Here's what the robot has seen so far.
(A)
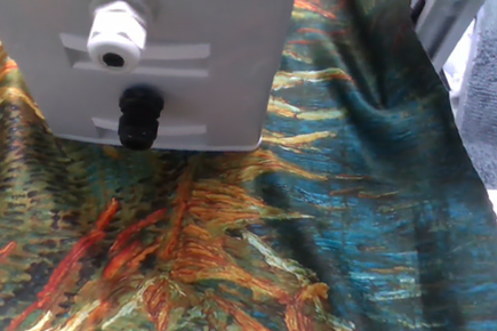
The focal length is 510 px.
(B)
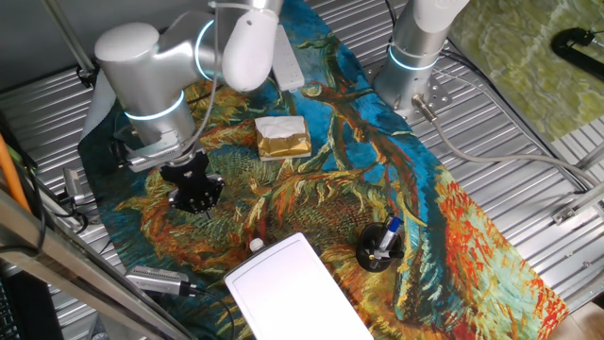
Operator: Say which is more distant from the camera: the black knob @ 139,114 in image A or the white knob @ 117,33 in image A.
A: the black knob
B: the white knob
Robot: A
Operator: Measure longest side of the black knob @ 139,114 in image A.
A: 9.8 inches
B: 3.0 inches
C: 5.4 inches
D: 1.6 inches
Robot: D
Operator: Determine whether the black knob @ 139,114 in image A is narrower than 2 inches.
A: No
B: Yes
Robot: B
